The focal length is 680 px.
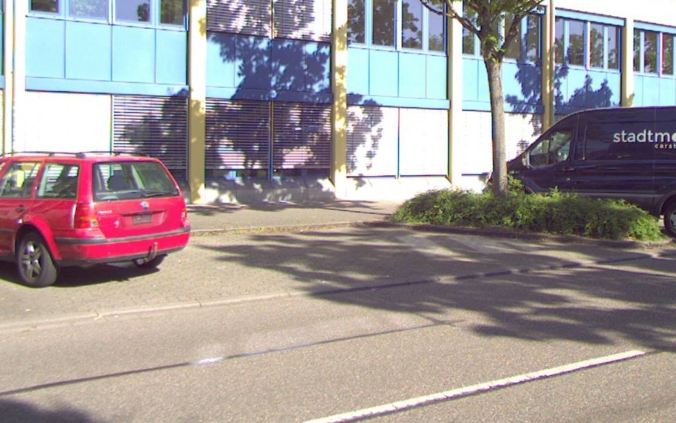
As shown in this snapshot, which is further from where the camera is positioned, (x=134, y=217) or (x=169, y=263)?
(x=169, y=263)

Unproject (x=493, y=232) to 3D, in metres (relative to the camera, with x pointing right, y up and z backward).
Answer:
(2.82, -0.37, -12.27)

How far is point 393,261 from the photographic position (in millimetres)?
9456

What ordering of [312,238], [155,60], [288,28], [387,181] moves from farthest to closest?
[387,181] > [288,28] > [155,60] > [312,238]

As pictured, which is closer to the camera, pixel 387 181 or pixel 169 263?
pixel 169 263

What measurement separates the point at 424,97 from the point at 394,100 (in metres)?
1.04

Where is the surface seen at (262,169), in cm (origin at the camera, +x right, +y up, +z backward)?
(-216, 119, -1998)

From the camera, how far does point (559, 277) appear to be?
854 centimetres

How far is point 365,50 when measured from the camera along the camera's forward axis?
63.4ft

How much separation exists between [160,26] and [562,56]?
13747mm

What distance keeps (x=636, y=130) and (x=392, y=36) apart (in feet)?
28.6

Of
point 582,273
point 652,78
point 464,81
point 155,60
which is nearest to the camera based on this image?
point 582,273

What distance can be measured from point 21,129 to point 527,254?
1133cm

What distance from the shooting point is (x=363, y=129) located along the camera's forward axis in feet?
63.8

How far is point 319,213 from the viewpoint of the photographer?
14.2 metres

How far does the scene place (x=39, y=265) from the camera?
26.1 ft

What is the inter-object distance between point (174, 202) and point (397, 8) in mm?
13019

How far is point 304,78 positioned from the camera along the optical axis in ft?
60.8

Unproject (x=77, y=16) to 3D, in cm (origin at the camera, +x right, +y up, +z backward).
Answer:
(-594, 429, -1574)

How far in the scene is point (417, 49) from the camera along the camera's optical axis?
66.1 feet

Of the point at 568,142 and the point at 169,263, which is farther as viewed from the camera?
the point at 568,142

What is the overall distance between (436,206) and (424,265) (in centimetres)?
446

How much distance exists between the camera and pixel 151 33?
54.2 ft
